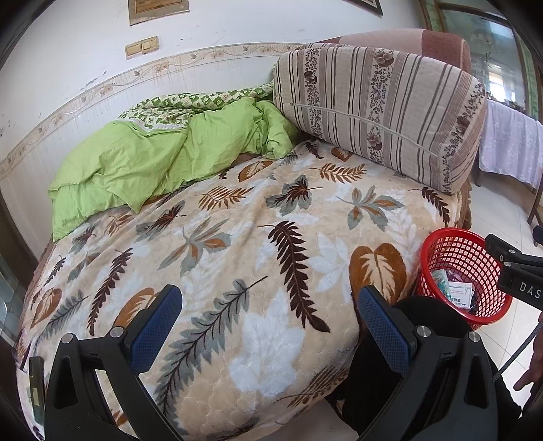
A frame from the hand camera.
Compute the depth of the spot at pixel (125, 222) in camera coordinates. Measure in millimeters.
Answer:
530 millimeters
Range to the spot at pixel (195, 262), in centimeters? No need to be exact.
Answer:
36 centimeters
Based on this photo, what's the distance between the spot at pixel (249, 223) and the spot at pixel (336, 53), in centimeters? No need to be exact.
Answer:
58 centimeters
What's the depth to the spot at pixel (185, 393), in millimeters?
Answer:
168 millimeters
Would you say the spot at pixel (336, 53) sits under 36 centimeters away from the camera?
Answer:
No
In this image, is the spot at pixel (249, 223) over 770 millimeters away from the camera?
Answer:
No
